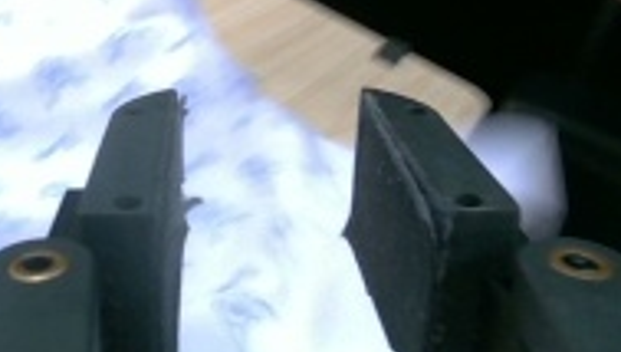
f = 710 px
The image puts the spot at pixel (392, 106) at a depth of 102mm.
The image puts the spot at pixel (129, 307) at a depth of 73mm.
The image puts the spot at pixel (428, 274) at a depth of 79mm.
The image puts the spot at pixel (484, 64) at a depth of 1109mm.
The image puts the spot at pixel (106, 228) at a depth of 71mm.
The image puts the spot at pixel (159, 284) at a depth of 74mm.
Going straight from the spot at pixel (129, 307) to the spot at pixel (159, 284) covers 4mm.
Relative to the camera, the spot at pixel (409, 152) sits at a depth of 89mm.
